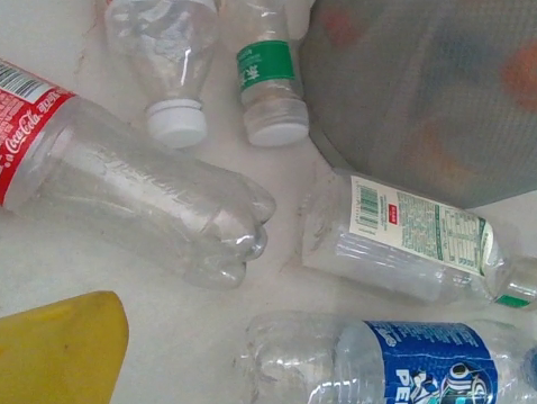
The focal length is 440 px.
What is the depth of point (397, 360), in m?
0.230
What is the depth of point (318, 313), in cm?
27.9
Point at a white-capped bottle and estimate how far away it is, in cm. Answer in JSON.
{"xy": [370, 233], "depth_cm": 24.7}
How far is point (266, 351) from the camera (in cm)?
22.4
